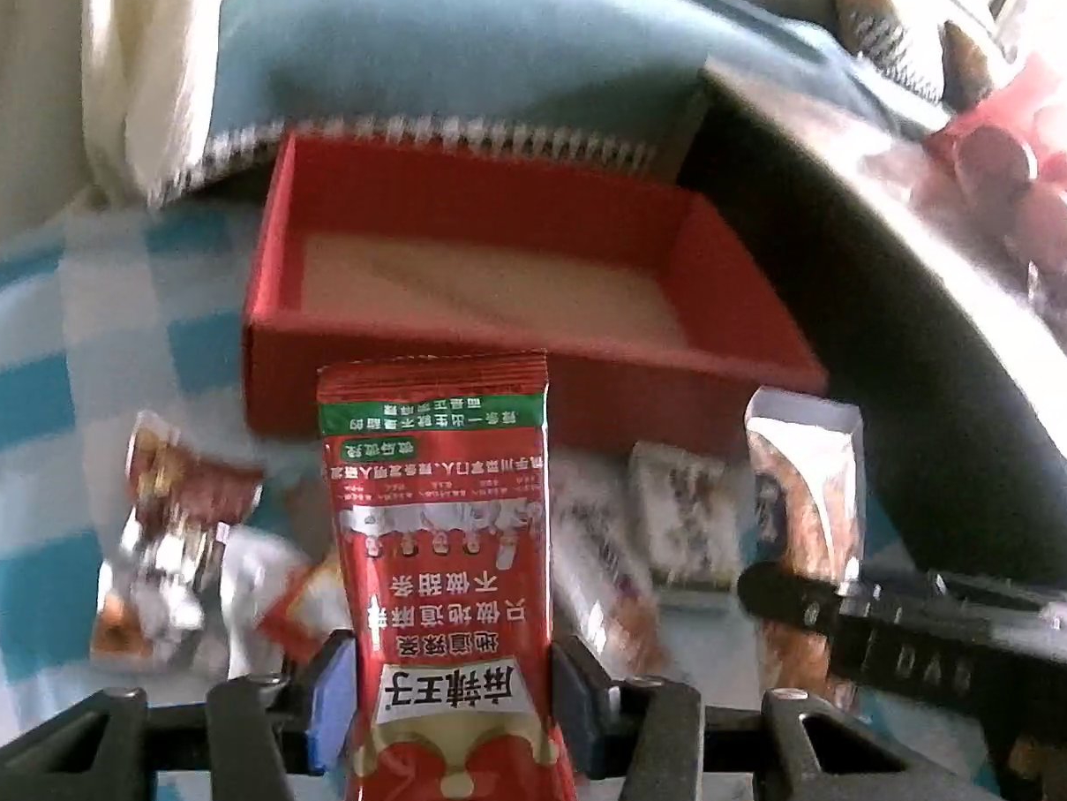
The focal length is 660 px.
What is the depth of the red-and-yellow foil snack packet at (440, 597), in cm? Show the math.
Actual span ≈ 4.4 cm
Endpoints: (349, 604), (547, 590)
Apparent span = sqrt((547 - 349)^2 + (604 - 590)^2) = 198 px
Depth = focal length * actual span / apparent span = 660 * 4.4 / 198 = 14.7 cm
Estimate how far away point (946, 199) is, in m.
0.42
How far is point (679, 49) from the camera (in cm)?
39.1
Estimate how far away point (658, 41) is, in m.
0.39
